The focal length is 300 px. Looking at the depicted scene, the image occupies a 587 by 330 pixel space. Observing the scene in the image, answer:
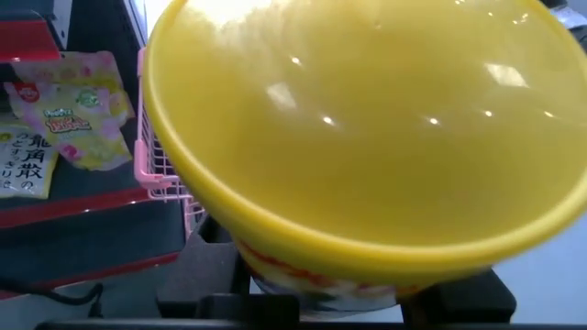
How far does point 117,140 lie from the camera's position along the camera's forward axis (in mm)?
633

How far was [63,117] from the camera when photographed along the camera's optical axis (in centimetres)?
56.5

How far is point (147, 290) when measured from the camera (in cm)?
102.2

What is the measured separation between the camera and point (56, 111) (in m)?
0.557

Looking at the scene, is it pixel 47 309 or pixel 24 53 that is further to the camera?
pixel 47 309

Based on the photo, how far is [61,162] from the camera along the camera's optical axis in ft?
2.207

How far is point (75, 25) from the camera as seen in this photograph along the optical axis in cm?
54.3

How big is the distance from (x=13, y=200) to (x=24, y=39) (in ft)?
1.522

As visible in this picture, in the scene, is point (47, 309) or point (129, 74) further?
point (47, 309)

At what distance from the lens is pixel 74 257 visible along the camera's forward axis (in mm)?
955

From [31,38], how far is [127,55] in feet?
1.001

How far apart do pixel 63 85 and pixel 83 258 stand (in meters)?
0.658

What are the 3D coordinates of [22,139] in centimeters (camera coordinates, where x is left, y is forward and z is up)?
(59.5, 65.8, 5.7)

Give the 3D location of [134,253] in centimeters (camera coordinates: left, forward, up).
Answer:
(52.3, 99.0, -29.3)

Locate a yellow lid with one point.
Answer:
(368,119)

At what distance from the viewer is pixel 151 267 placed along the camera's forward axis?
1.034 meters

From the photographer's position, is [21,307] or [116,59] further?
[21,307]

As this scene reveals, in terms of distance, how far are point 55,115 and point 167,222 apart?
56.4cm
